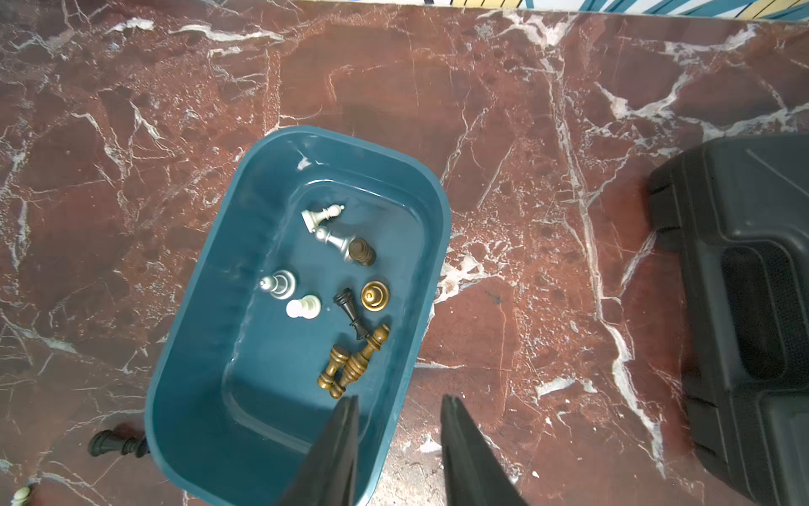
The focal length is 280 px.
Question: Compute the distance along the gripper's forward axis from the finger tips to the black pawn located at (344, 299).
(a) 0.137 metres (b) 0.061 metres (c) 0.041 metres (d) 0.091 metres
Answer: (a) 0.137 metres

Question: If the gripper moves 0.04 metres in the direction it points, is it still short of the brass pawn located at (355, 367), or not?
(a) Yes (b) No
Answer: (a) Yes

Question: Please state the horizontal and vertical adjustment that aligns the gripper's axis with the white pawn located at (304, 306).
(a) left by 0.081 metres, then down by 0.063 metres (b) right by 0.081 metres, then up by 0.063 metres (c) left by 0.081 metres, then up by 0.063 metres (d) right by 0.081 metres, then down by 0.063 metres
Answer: (a) left by 0.081 metres, then down by 0.063 metres

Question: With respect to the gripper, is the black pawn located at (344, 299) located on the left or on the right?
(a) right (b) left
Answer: (b) left

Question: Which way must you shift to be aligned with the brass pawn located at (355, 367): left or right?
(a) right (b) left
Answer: (b) left

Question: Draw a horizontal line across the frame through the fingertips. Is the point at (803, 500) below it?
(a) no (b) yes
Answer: (b) yes

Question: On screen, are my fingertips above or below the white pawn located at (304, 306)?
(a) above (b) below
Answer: (b) below

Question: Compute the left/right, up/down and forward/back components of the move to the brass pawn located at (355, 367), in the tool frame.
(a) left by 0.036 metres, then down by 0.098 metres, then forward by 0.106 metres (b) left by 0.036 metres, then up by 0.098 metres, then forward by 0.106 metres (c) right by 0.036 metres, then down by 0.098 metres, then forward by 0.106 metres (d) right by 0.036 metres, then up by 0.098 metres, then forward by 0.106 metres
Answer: (a) left by 0.036 metres, then down by 0.098 metres, then forward by 0.106 metres

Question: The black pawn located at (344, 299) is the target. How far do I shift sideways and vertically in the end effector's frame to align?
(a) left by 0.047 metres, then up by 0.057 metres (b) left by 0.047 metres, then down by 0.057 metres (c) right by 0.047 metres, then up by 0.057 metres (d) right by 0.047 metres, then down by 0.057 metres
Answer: (b) left by 0.047 metres, then down by 0.057 metres

